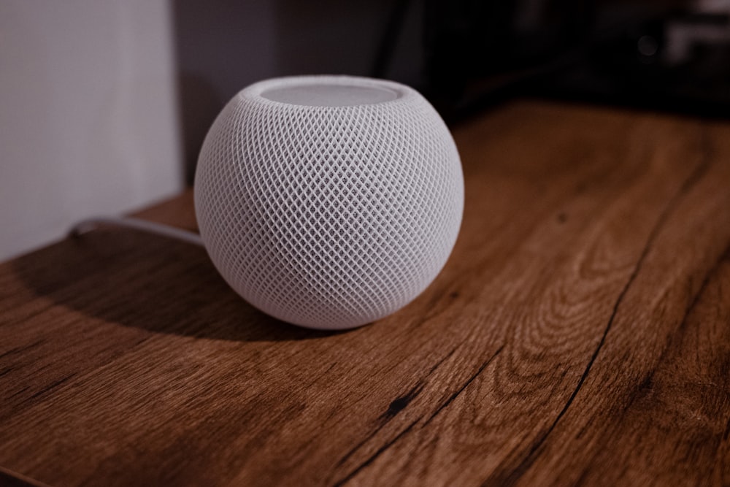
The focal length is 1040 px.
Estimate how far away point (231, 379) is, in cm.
39.0
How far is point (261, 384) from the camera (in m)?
0.39
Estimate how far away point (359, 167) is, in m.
0.37
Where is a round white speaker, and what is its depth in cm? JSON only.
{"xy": [328, 198], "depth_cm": 36.5}
